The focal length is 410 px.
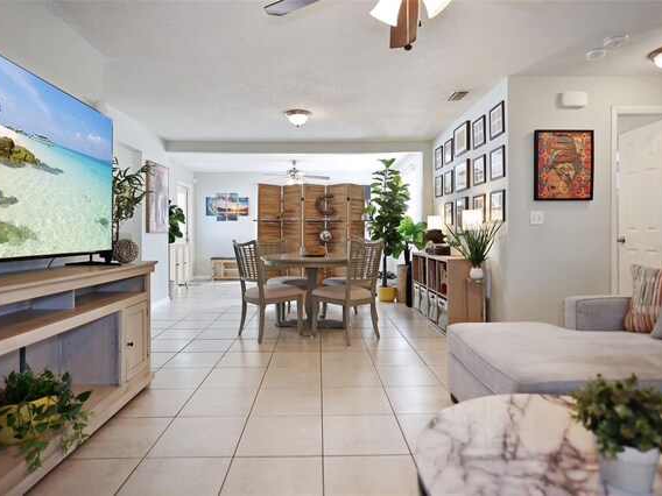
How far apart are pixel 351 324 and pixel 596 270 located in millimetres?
2408

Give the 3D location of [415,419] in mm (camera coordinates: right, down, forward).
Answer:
(450, 917, 2219)

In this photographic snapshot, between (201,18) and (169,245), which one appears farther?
(169,245)

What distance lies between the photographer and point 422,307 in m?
5.26

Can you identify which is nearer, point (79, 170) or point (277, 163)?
point (79, 170)

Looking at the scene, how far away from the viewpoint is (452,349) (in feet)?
8.01

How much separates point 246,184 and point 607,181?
7.33 metres

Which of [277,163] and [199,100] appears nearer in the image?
[199,100]

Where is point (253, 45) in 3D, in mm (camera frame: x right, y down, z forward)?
(-581, -1512, 3088)

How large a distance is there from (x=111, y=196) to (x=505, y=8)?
9.15ft

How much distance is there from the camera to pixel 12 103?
1798 mm

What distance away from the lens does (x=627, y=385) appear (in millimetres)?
987

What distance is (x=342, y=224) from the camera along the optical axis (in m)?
7.10

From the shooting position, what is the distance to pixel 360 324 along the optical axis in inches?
182

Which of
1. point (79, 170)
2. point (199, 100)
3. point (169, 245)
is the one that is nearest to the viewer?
point (79, 170)

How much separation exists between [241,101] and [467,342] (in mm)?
3450

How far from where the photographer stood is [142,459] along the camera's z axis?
71.6 inches

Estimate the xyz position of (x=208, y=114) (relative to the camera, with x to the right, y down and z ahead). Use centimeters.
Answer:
(-146, -158, 490)

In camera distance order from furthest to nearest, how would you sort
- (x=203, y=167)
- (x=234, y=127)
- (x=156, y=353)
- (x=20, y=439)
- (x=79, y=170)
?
(x=203, y=167)
(x=234, y=127)
(x=156, y=353)
(x=79, y=170)
(x=20, y=439)

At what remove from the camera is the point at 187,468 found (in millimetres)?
1745

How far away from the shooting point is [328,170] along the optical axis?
9321 millimetres

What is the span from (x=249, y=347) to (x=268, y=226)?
3.72 metres

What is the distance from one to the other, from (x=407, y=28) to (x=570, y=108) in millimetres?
2396
